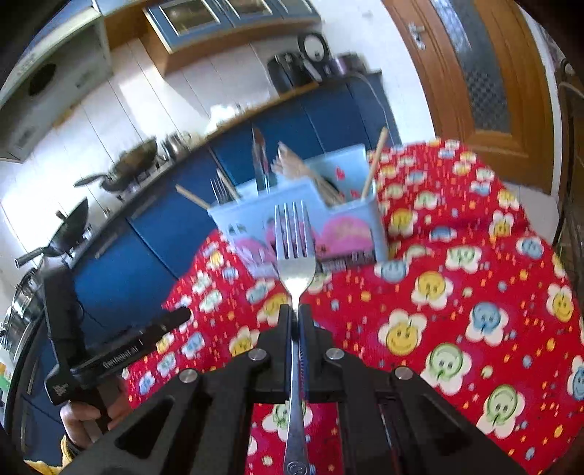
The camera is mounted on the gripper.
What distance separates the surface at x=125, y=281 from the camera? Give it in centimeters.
Approximately 63.0 cm

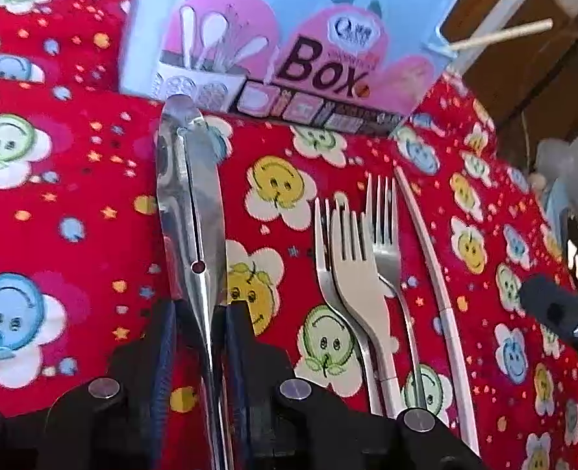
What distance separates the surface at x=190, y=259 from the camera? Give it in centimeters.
Approximately 12.5 cm

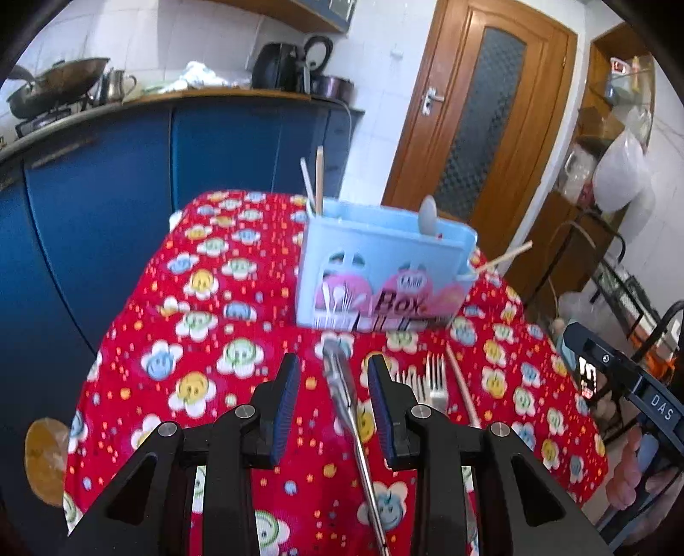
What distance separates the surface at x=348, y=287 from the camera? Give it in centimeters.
Approximately 23.3 cm

